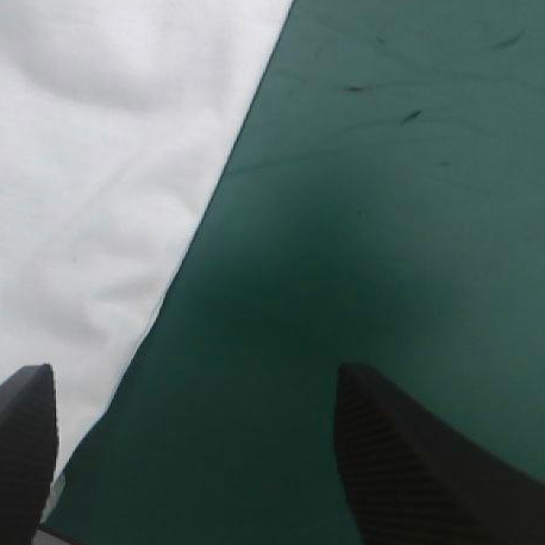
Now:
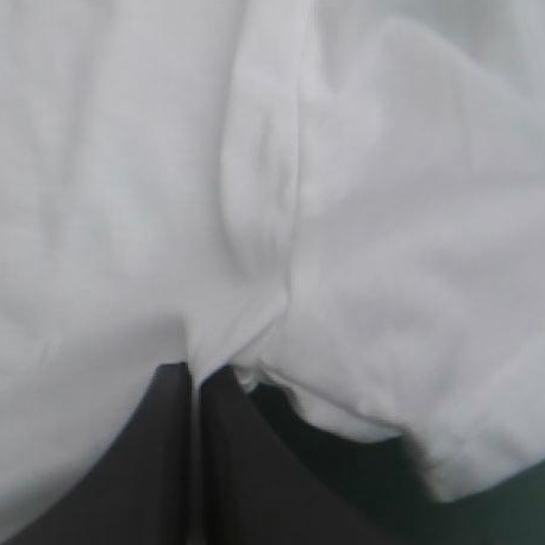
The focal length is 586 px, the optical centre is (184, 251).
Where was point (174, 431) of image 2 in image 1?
on the gripper
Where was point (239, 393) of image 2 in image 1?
on the gripper
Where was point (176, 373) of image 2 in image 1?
on the gripper
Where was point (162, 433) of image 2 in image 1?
on the gripper
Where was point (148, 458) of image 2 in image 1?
on the gripper
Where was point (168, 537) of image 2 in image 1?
on the gripper
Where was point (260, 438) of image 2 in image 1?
on the gripper
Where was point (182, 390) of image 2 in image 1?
on the gripper
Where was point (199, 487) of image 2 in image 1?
on the gripper
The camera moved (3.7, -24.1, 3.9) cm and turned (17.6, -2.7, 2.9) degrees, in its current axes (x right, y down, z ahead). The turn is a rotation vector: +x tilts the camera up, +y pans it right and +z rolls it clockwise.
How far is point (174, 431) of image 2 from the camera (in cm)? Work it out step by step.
Same point in image 1: it moves with the camera, so can't triangulate
Estimated depth ~ 9.1 cm
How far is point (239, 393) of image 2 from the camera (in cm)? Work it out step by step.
Same point in image 1: it moves with the camera, so can't triangulate
Estimated depth ~ 10.3 cm
